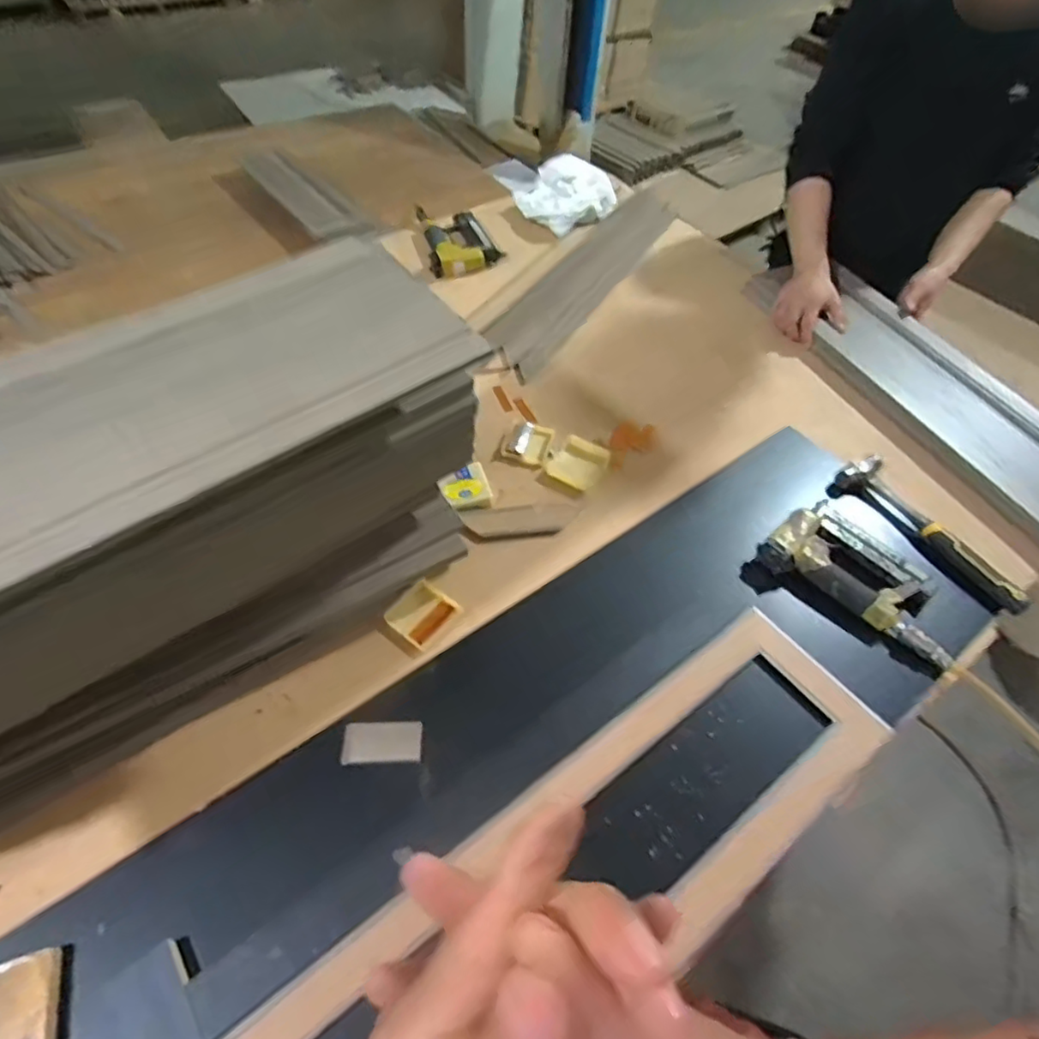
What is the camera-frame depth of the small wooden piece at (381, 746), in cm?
64.4
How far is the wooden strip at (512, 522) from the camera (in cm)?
83.2
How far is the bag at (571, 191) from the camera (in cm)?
130.9
